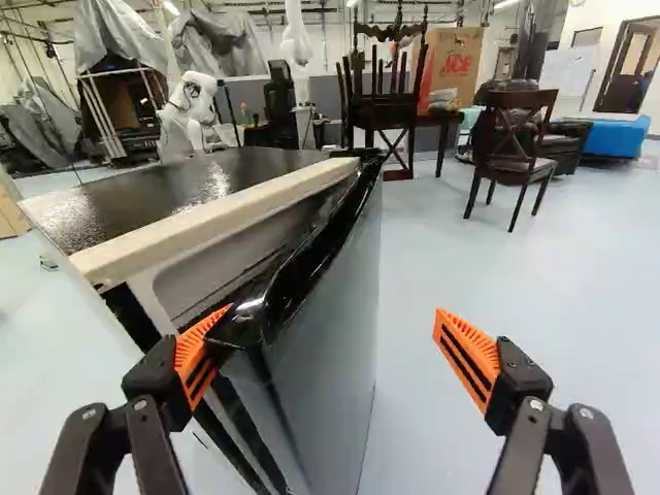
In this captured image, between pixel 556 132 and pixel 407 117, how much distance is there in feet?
6.330

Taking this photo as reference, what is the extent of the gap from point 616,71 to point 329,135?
6394mm

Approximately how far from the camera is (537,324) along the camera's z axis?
1.106m

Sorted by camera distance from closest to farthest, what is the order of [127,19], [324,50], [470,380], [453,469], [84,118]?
[470,380], [453,469], [127,19], [84,118], [324,50]

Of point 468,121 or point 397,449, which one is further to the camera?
point 468,121

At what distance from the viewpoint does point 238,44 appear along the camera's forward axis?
316.2 centimetres

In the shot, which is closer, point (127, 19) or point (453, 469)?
point (453, 469)

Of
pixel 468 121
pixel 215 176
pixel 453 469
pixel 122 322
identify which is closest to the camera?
pixel 122 322

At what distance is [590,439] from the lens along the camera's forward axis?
0.088m

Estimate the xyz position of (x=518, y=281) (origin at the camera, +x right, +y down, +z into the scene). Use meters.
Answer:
(0.983, 0.133, 1.366)

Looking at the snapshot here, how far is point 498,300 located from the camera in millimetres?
1242

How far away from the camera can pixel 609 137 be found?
2876mm

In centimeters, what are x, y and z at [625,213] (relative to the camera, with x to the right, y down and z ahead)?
(237.7, -36.2, 199.9)

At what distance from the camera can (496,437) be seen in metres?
0.728

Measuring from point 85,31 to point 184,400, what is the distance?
5459 mm

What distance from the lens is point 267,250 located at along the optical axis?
0.451 m

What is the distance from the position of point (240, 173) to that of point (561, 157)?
3374 mm

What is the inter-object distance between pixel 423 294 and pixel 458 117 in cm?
167.3

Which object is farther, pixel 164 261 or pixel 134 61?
pixel 134 61

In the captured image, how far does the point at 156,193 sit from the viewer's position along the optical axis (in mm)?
349

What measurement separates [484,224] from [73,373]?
257.2cm

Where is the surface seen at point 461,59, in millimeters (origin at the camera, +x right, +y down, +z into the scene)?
(1053, -1736, 2132)

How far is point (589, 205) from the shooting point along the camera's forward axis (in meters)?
2.156
